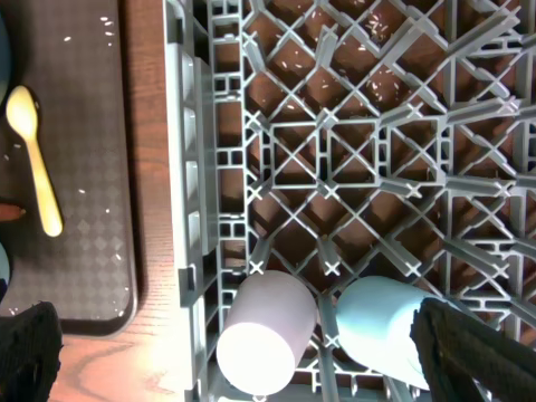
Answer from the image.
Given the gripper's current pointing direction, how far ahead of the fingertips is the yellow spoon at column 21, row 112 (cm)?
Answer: Around 30.1 cm to go.
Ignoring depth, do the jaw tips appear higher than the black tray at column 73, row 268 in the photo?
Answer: No.
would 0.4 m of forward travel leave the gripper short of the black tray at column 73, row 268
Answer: no
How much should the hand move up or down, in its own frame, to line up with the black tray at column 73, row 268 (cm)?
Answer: Go 15.9 cm down.
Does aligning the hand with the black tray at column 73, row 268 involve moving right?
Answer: no
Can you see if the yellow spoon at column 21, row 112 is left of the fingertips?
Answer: yes
